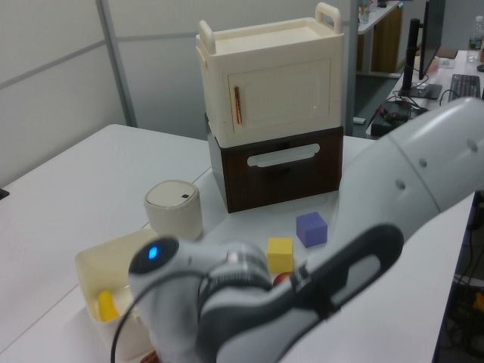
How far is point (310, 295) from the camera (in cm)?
48.5
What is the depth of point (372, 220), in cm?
48.7
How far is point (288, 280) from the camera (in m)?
0.498
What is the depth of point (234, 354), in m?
0.486
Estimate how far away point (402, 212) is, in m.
0.496
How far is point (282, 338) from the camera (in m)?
0.496
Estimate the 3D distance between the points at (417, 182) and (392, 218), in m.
0.047
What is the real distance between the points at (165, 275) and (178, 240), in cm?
5.2
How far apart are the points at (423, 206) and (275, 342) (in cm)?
21.8
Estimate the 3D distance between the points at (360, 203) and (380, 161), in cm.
5.4
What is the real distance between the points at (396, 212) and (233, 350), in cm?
22.7
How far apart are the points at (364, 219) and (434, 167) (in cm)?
9.2
